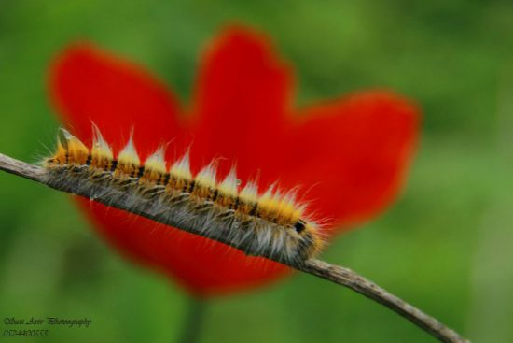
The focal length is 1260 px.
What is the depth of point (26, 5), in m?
0.328
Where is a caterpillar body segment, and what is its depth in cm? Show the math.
Location: (189, 196)
Edges: (55, 151), (322, 243)
Apparent size = sqrt((322 - 55)^2 + (243 - 151)^2) = 282 px
Physical size: about 4.2 cm
Depth = focal length * physical size / apparent size = 1260 * 4.2 / 282 = 18.8 cm
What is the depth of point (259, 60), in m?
0.258
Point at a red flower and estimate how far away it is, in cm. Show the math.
Location: (241, 134)
Edges: (67, 125), (406, 167)
Apparent size = sqrt((406 - 67)^2 + (167 - 125)^2) = 342 px
Physical size: about 6.6 cm
Depth = focal length * physical size / apparent size = 1260 * 6.6 / 342 = 24.3 cm
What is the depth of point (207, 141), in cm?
24.5
